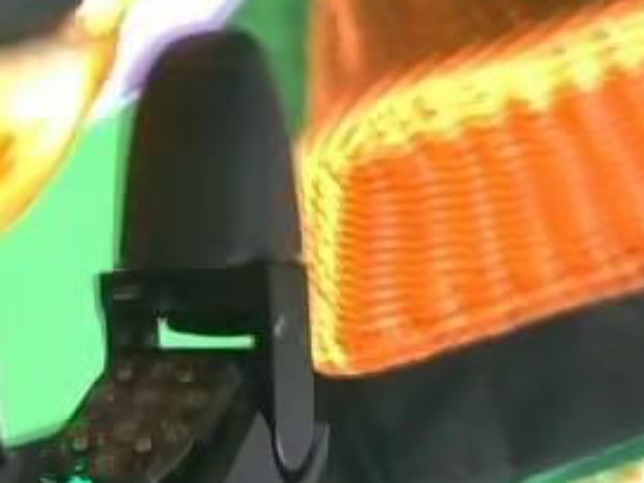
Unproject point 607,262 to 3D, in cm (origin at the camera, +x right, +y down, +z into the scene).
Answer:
(11.4, 1.0, 39.9)

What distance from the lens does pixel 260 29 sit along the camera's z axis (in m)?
0.307

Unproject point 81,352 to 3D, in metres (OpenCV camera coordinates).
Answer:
(-0.118, 0.054, 0.437)

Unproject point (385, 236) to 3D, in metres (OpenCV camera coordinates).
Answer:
(0.025, -0.001, 0.390)

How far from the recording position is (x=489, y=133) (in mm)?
403

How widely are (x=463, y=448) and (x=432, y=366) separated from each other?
0.272ft

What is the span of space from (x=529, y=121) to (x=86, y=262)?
0.634ft

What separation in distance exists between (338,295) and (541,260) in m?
0.086

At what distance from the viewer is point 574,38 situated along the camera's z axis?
0.240 metres

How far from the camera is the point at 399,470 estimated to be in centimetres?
82.6

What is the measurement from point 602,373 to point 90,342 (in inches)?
22.36

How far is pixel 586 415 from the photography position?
2.782 feet

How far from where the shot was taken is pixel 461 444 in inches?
32.99

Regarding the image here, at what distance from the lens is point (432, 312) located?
385 mm

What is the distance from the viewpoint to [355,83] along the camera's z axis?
0.799 feet

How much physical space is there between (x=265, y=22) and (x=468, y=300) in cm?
14.8

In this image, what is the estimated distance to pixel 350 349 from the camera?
37.6cm
